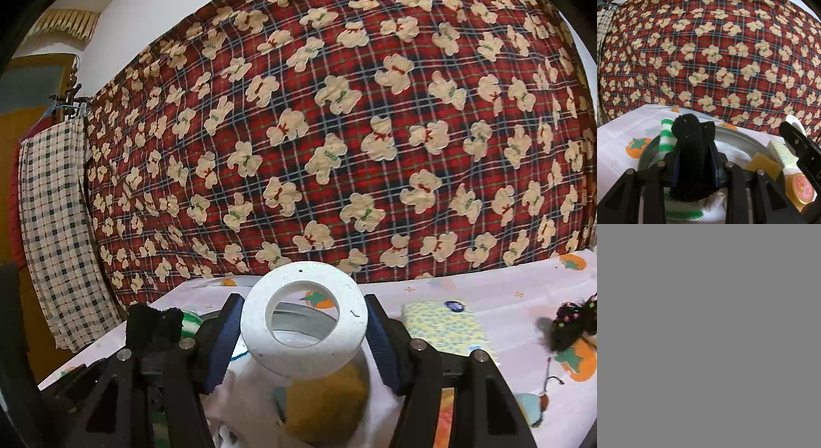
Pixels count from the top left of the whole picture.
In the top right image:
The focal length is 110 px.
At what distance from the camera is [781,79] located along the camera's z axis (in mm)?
350

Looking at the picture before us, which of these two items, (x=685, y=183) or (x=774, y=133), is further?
(x=774, y=133)

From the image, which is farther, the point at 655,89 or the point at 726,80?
the point at 655,89

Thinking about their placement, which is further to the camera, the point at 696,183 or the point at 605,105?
the point at 605,105

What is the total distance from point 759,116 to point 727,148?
239mm

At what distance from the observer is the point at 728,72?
1.229 ft

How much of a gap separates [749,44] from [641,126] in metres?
0.50

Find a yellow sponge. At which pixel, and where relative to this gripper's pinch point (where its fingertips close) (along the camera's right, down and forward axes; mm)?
(763, 165), offset (125, 57, 37)

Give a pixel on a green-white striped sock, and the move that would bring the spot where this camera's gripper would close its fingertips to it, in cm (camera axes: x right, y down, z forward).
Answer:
(666, 138), offset (-5.9, 0.5, 4.7)

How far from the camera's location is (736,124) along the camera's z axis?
46.3 centimetres

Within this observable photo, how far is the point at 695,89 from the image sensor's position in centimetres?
42.1

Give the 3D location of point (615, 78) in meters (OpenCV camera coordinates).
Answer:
(-0.603, -0.240, 0.462)

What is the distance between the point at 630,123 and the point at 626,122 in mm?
20

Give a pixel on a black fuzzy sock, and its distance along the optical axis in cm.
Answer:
(692, 155), 9.4 cm

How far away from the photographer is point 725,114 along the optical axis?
1.474 feet

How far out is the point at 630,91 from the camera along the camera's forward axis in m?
0.50

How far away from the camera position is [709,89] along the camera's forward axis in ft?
1.35

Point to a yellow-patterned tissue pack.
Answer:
(782, 153)

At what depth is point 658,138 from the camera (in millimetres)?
181

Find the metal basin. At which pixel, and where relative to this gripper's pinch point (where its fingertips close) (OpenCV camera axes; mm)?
(743, 136), offset (111, 21, 140)

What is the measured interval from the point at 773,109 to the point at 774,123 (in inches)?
3.32

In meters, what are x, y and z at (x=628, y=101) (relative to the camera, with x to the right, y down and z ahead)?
(-0.492, -0.078, 0.511)
